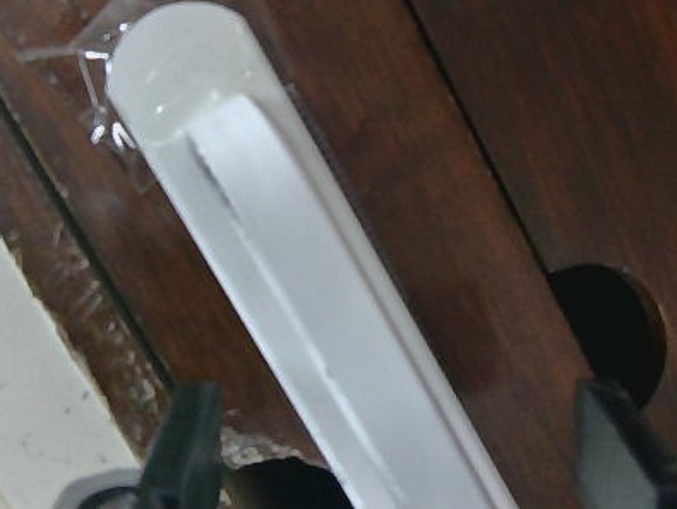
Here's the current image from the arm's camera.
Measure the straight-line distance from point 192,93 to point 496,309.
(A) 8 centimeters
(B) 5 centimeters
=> (A) 8 centimeters
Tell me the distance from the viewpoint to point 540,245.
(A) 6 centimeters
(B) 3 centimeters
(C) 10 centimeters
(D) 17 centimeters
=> (D) 17 centimeters
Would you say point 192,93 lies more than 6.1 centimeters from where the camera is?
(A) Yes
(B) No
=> (A) Yes
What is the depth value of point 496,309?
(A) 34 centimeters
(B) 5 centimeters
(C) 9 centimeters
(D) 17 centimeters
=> (D) 17 centimeters
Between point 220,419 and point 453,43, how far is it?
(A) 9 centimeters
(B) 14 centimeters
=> (A) 9 centimeters
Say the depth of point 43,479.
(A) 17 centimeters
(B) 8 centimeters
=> (A) 17 centimeters
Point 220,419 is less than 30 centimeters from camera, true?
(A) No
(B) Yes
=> (B) Yes
